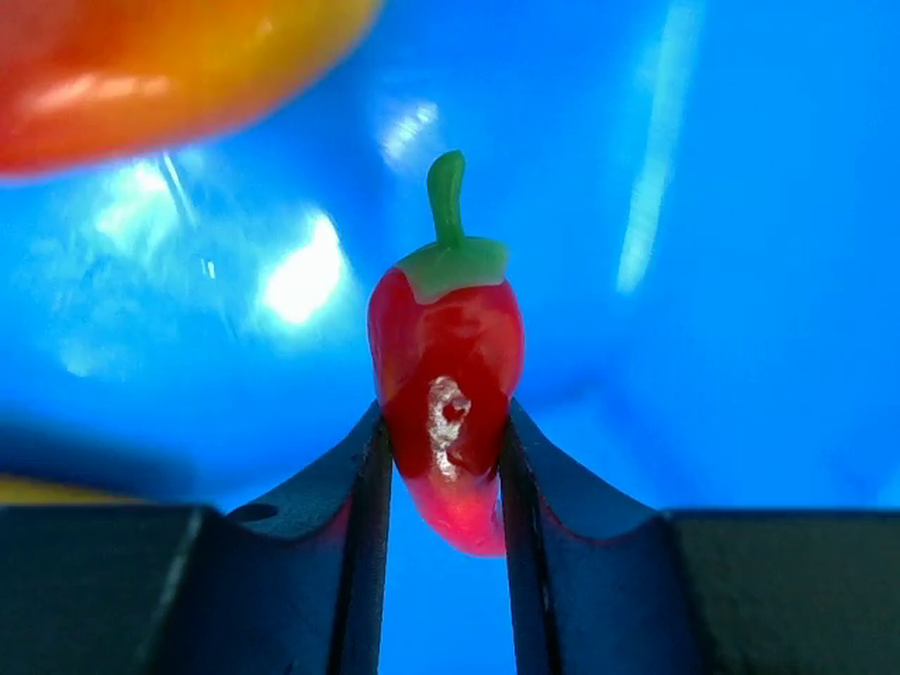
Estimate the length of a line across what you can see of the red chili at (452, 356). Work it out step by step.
Real span ≈ 3.3 cm
Edges: (375, 369), (523, 345)
Span in the image = √((523 - 375)² + (369 - 345)²) = 150 px
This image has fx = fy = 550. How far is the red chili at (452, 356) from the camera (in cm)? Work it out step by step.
Depth = focal length × real span / span in the image = 550 × 3.3 / 150 = 12.1 cm
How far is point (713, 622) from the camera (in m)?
0.034
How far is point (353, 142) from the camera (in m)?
0.161
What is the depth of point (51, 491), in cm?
20.6
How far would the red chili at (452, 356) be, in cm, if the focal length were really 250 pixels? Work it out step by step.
Depth = focal length × real span / span in the image = 250 × 3.3 / 150 = 5.5 cm
